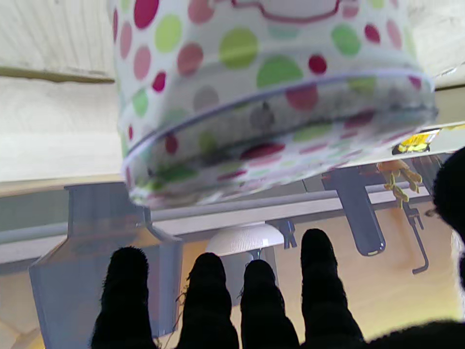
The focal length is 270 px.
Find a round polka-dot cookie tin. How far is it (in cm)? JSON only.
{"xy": [272, 86], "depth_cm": 6.5}
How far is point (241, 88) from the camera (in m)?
0.066
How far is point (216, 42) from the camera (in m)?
0.068
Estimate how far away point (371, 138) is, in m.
0.094
